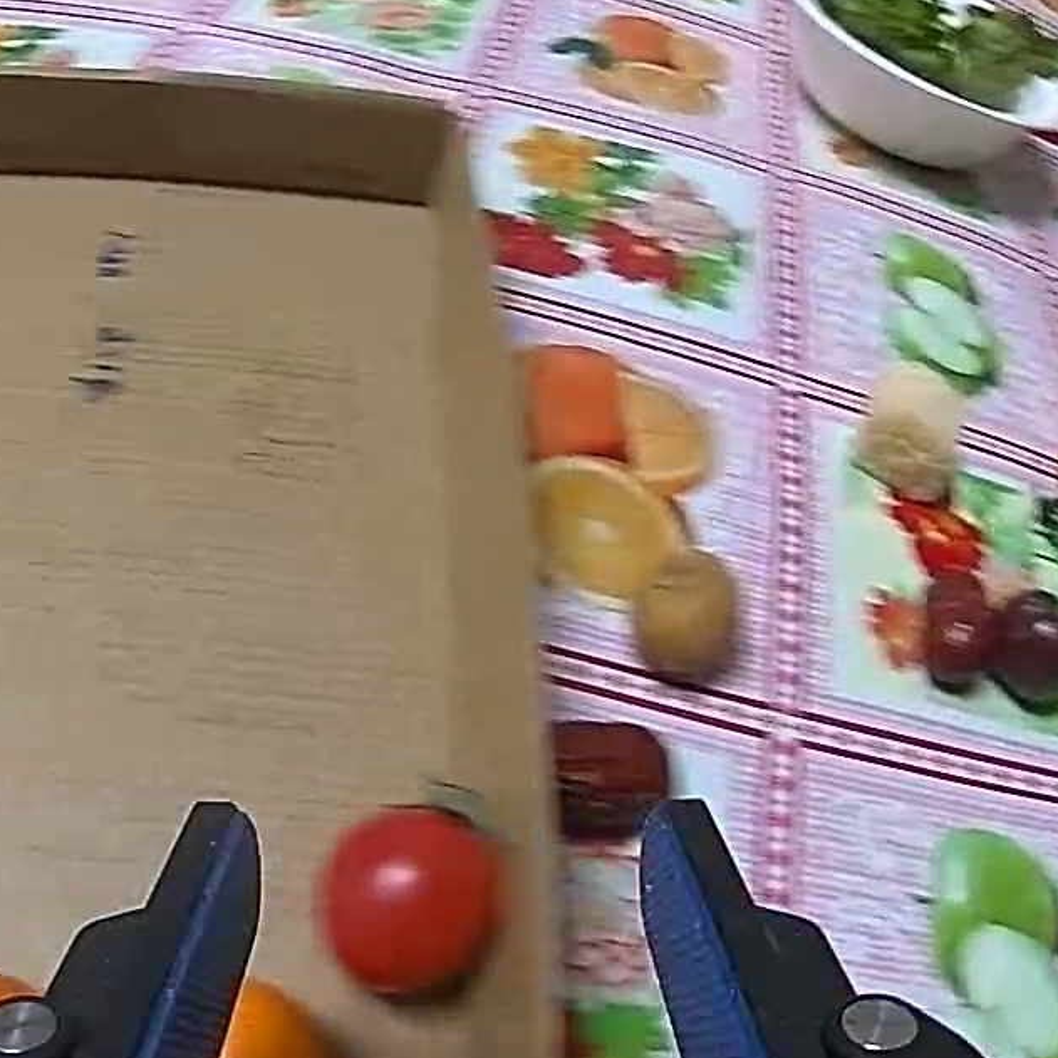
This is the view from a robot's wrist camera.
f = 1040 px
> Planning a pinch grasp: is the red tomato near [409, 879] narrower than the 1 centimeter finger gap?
Nope.
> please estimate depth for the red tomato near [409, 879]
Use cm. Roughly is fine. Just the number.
17
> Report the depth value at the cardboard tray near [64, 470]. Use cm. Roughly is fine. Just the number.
24
